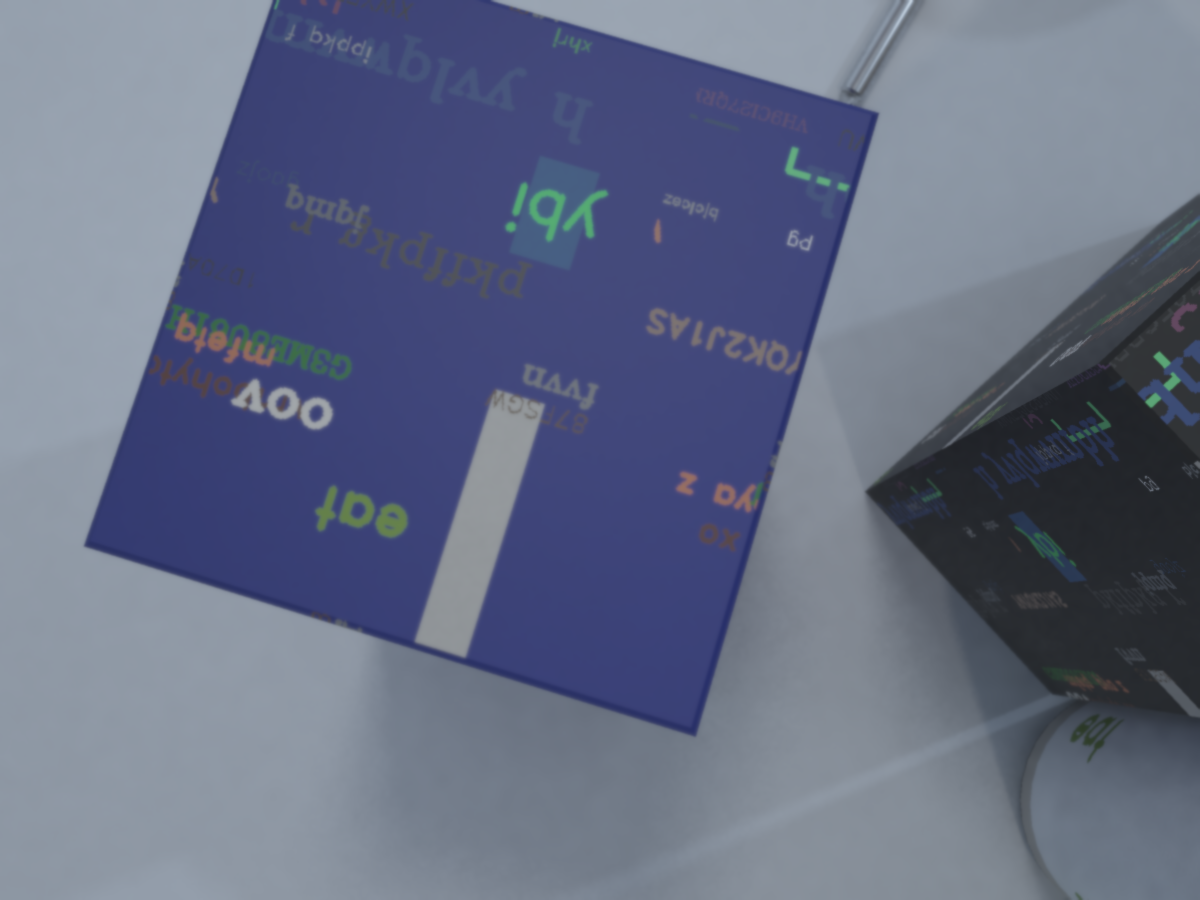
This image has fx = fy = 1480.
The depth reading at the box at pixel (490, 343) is 6.1 inches.
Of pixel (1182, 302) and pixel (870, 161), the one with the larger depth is pixel (870, 161).
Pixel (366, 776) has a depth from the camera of 13.5 inches.
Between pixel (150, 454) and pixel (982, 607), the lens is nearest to pixel (150, 454).
